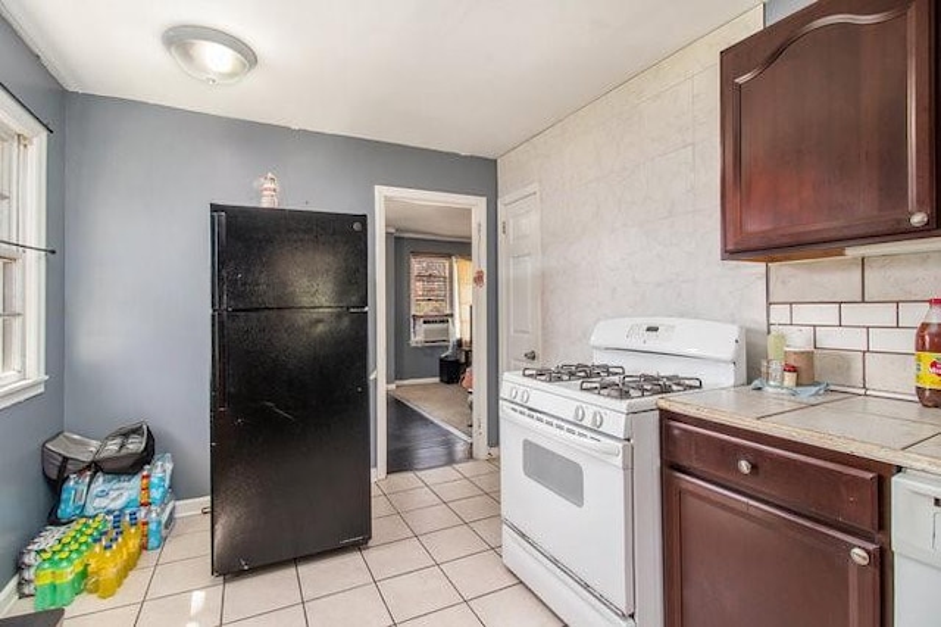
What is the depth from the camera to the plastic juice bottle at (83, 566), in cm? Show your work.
Edge pixels: (86, 539), (78, 593)
Real span across the view ≈ 23.3 cm
Span in the image = √((86 − 78)² + (593 − 539)²) = 55 px
Focal length ≈ 470 px
Distance = focal length × real span / span in the image = 470 × 23.3 / 55 = 199.1 cm
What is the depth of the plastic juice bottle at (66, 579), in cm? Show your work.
Edge pixels: (65, 555), (67, 605)
Real span across the view ≈ 20.4 cm
Span in the image = √((67 − 65)² + (605 − 555)²) = 50 px
Distance = focal length × real span / span in the image = 470 × 20.4 / 50 = 191.8 cm
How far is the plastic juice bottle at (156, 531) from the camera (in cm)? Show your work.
Edge pixels: (155, 507), (155, 550)
Real span across the view ≈ 21.4 cm
Span in the image = 550 − 507 = 43 px
Distance = focal length × real span / span in the image = 470 × 21.4 / 43 = 233.9 cm
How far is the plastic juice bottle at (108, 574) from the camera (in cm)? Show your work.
Edge pixels: (116, 544), (108, 598)
Real span across the view ≈ 23.0 cm
Span in the image = √((116 − 108)² + (598 − 544)²) = 55 px
Distance = focal length × real span / span in the image = 470 × 23.0 / 55 = 196.5 cm
